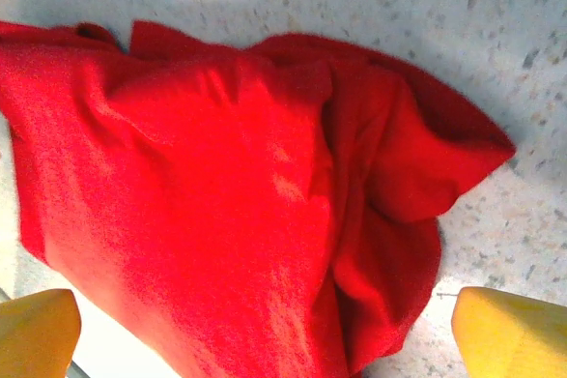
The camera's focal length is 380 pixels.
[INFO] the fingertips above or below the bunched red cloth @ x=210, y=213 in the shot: below
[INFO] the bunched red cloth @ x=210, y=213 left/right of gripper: left
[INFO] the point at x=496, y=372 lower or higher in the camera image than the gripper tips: lower
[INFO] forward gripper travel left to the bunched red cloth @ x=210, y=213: 6 centimeters
